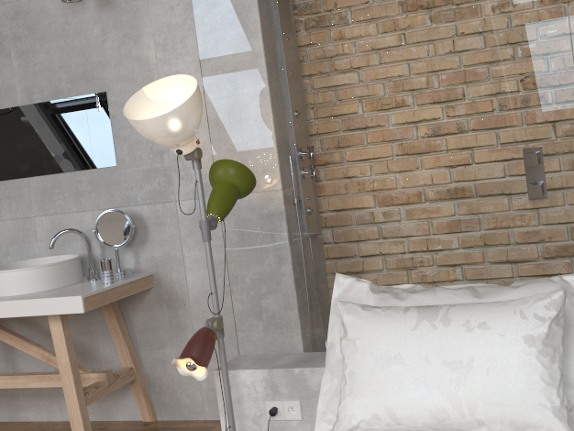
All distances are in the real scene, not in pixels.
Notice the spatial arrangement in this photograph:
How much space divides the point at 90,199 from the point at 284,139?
60.8 inches

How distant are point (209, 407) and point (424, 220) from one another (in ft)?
5.78

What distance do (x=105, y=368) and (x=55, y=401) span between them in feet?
1.27

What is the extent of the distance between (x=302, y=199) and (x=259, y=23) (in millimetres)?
693

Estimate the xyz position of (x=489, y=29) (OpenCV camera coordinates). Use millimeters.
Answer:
(701, -644, 2752)

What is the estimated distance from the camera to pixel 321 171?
307 centimetres

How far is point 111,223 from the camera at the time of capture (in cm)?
410

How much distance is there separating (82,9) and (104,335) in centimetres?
167

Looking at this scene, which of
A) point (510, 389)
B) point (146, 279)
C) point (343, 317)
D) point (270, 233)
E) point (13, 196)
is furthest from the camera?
point (13, 196)

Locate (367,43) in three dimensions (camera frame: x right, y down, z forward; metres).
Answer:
(0.29, -0.63, 2.93)

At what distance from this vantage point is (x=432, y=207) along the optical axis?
291cm

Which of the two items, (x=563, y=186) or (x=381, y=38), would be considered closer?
(x=563, y=186)

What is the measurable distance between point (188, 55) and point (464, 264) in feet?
5.91

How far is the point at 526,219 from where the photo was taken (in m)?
2.78

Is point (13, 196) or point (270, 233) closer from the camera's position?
point (270, 233)

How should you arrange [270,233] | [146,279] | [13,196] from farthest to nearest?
[13,196], [146,279], [270,233]

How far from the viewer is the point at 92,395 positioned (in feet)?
12.8

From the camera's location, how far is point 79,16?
4160 millimetres

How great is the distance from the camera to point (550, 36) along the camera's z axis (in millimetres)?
2673

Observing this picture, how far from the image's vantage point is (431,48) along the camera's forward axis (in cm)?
284

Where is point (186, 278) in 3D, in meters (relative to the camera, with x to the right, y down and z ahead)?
(-0.49, 0.31, 4.10)

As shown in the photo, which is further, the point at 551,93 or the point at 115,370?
the point at 115,370

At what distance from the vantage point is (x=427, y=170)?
9.52ft
